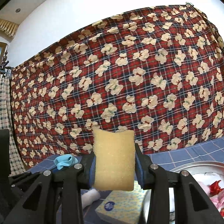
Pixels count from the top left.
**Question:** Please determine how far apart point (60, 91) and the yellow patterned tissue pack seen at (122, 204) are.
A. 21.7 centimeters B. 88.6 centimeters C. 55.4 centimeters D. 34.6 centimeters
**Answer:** C

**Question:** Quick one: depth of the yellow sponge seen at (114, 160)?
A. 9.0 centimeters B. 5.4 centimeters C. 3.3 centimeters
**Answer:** A

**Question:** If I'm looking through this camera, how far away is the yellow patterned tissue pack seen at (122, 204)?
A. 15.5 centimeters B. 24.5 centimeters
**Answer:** A

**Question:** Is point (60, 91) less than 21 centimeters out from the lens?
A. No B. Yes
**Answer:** A

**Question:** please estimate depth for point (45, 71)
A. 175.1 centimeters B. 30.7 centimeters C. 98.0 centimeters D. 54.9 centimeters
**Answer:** D

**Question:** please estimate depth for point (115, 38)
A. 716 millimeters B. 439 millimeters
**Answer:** B

